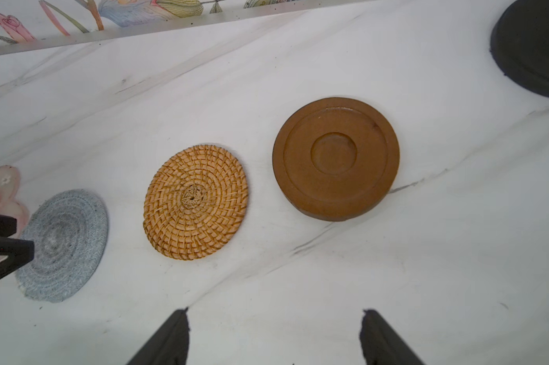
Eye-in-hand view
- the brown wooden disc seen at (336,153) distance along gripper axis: 6.3 in.
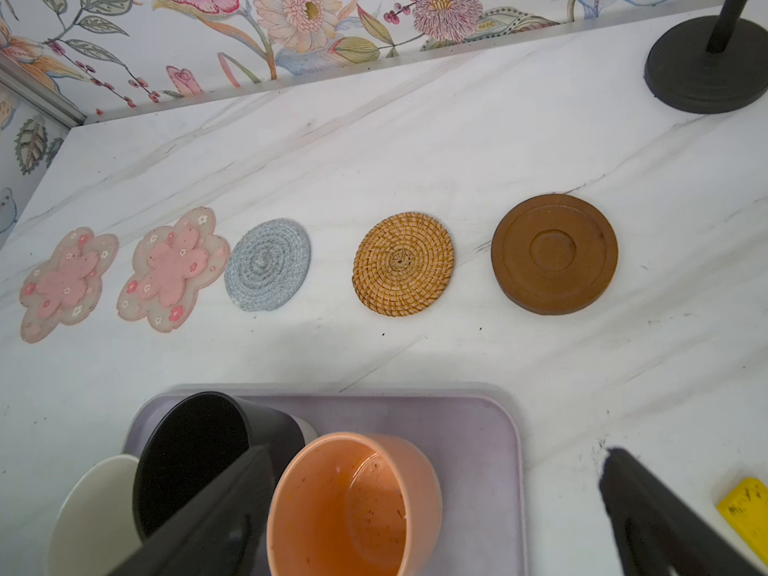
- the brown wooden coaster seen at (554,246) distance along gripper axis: 9.6 in.
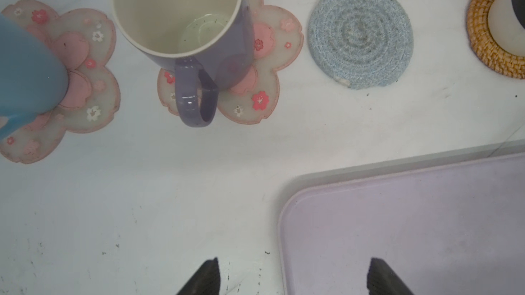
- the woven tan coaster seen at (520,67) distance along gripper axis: 7.4 in.
